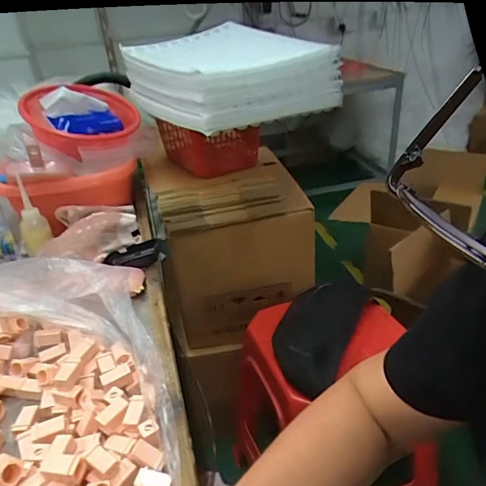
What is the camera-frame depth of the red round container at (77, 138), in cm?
89.0
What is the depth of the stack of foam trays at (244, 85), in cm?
90.0
